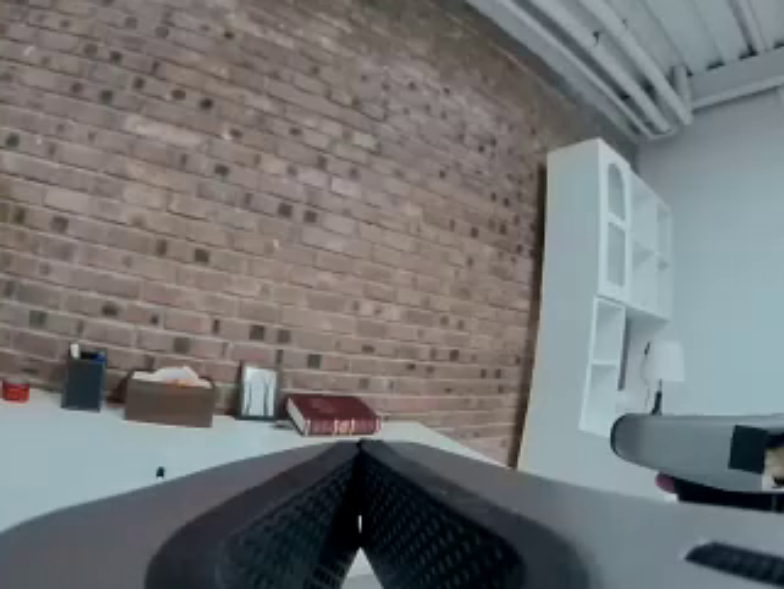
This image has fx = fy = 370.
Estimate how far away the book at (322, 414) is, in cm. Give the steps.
Actual span: about 24.7 cm
Opposite edges: (286, 414), (377, 414)
Apparent span = 377 - 286 = 91 px
Distance = focal length * actual span / apparent span = 370 * 24.7 / 91 = 100.4 cm
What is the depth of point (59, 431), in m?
0.549
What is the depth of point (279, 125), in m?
1.075
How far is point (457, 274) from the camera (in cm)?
135.4
